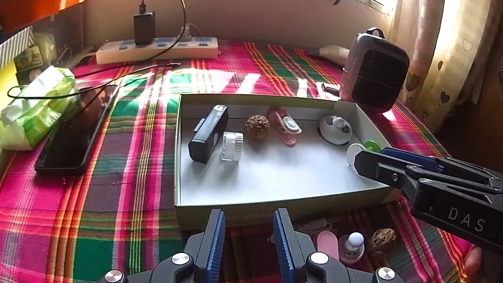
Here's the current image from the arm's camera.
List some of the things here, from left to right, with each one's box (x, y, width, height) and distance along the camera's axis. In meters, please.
- black smartphone: [35, 84, 83, 91], 0.185 m
- white power strip: [96, 37, 122, 27], 0.384 m
- black power adapter: [134, 3, 22, 42], 0.339 m
- shallow cardboard box: [174, 94, 222, 136], 0.226 m
- black rectangular device: [189, 105, 40, 59], 0.209 m
- pink hair clip: [267, 107, 35, 40], 0.243 m
- small white bottle: [338, 232, 27, 32], 0.154 m

